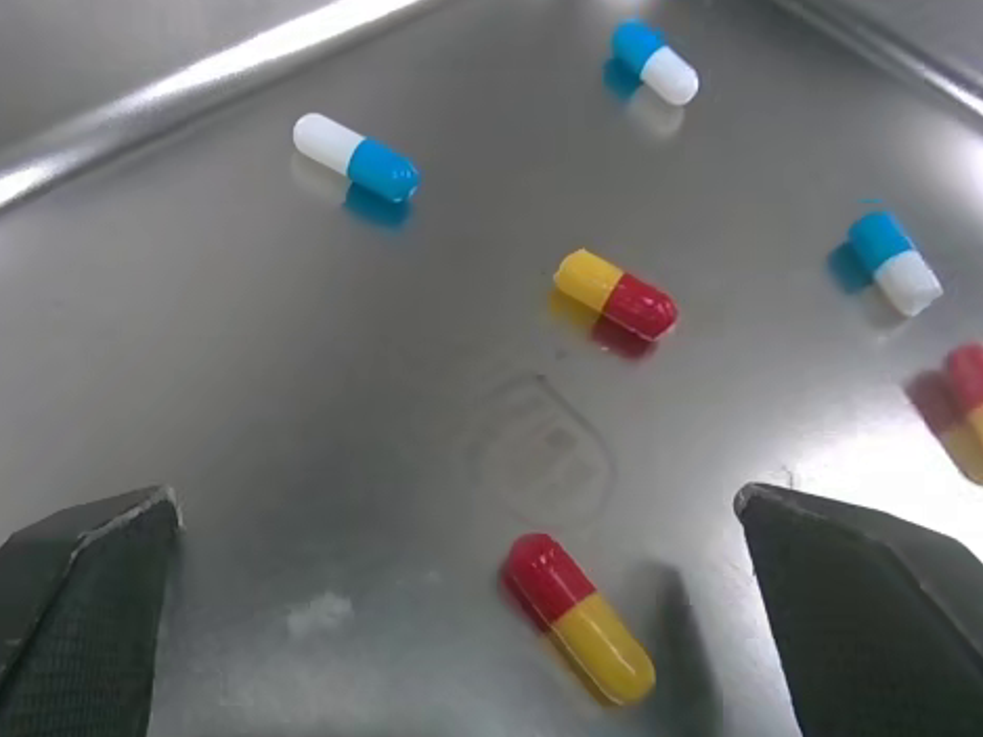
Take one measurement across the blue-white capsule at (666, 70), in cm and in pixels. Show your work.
Physical size ~ 2.0 cm
Edges: (616, 29), (694, 93)
Size in the image = sqrt((694 - 616)**2 + (93 - 29)**2) = 101 px
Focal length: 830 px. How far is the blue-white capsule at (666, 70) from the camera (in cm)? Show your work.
Depth = focal length * physical size / size in the image = 830 * 2.0 / 101 = 16.4 cm
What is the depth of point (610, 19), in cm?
16.8
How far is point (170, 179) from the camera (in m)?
0.132
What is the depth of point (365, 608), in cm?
10.0
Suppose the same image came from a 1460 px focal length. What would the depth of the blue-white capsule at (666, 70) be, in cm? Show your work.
Depth = focal length * physical size / size in the image = 1460 * 2.0 / 101 = 28.9 cm
